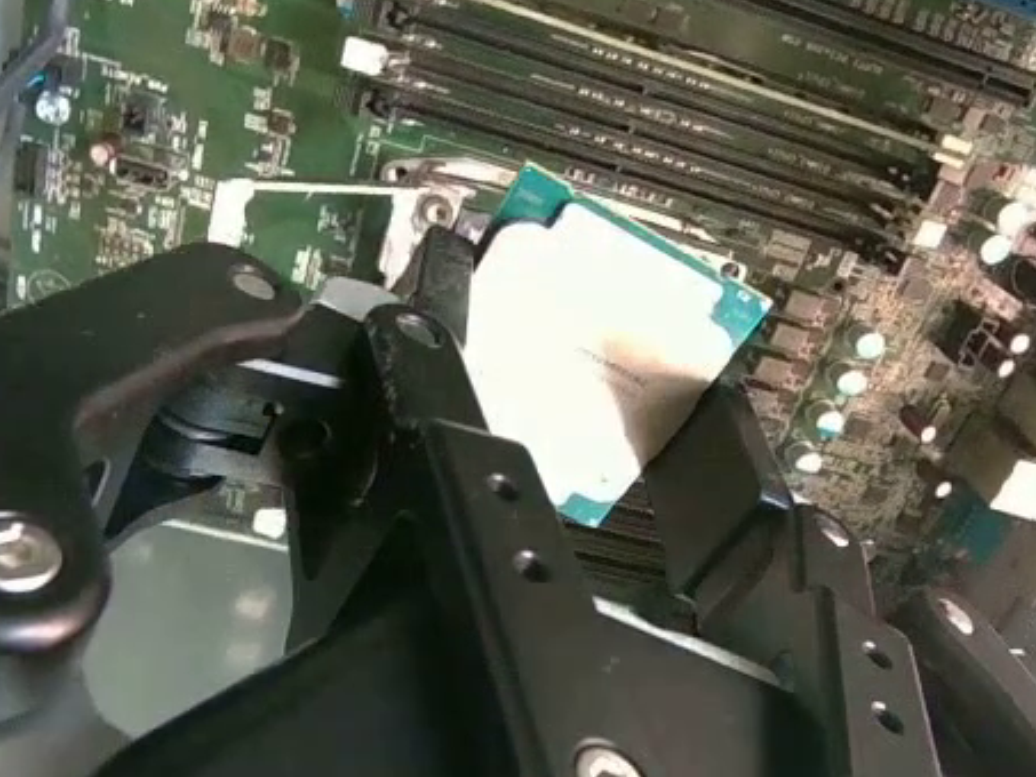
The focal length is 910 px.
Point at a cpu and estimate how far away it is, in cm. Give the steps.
Position in the image: (593, 366)
Endpoints: (470, 292), (685, 418)
Size in pixels = sqrt((685 - 470)^2 + (418 - 292)^2) = 249 px
Actual size: about 4.1 cm
Depth = focal length * actual size / size in pixels = 910 * 4.1 / 249 = 15.0 cm
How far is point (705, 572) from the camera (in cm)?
13.1
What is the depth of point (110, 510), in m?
0.091
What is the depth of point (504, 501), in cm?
8.4
